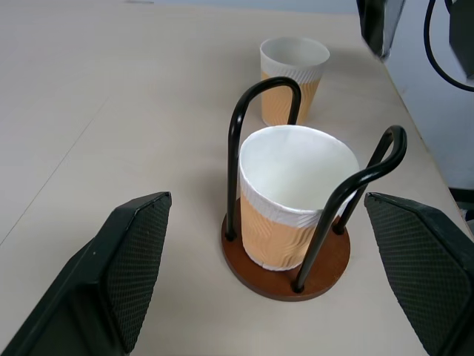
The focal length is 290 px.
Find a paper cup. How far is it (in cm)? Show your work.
Position in the image: (292, 166)
Edge pixels: (244, 247), (317, 130)
Size in the image = sqrt((317 - 244)^2 + (247 - 130)^2) = 138 px
Real size: about 9.9 cm
Distance = focal length * real size / size in the image = 290 * 9.9 / 138 = 20.8 cm
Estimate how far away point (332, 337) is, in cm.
19.9
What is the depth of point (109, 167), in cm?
29.2
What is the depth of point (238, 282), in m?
0.223
